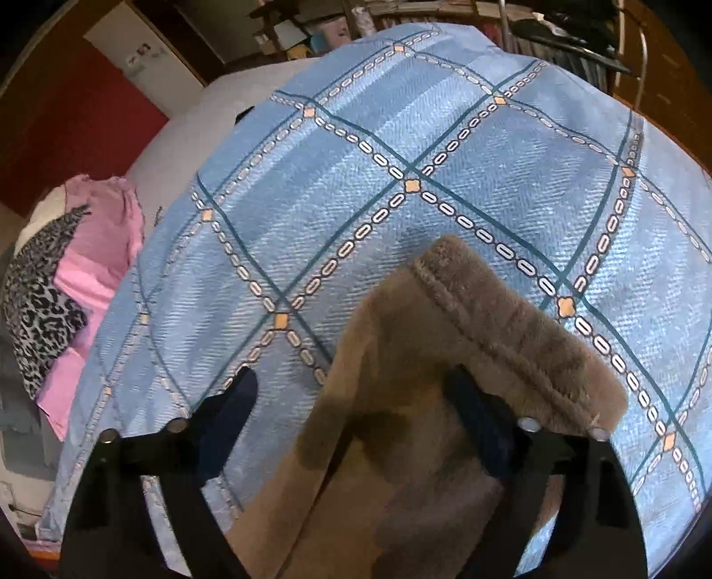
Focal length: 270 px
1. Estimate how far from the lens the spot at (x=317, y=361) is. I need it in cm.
About 16 cm
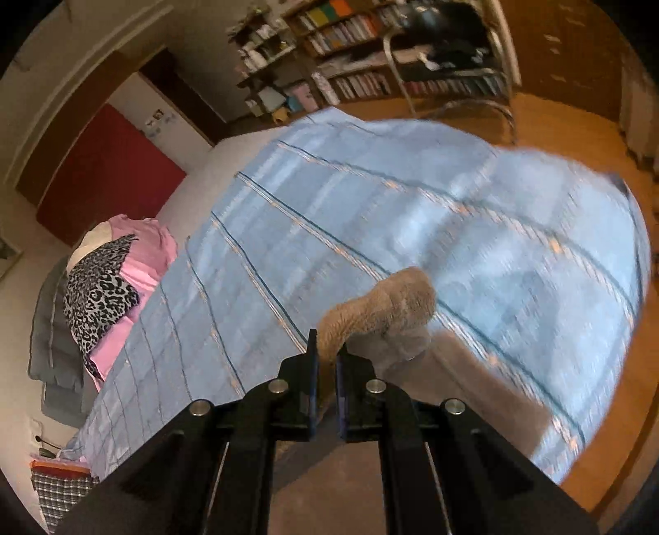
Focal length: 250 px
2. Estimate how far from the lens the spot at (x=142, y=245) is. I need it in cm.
About 114 cm
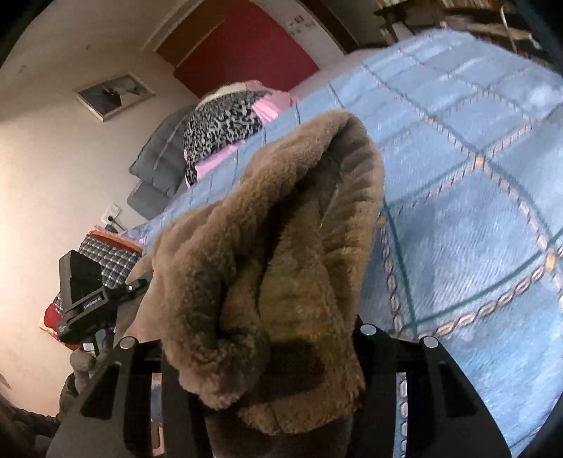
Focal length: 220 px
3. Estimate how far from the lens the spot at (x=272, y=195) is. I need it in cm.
About 9 cm
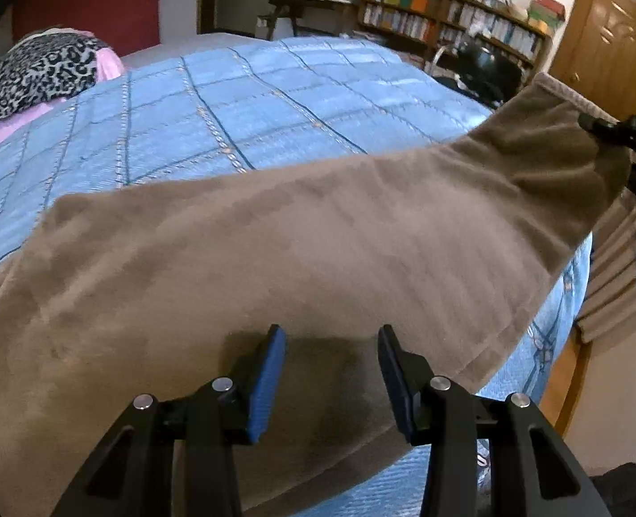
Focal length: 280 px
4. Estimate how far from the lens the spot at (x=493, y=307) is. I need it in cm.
About 16 cm
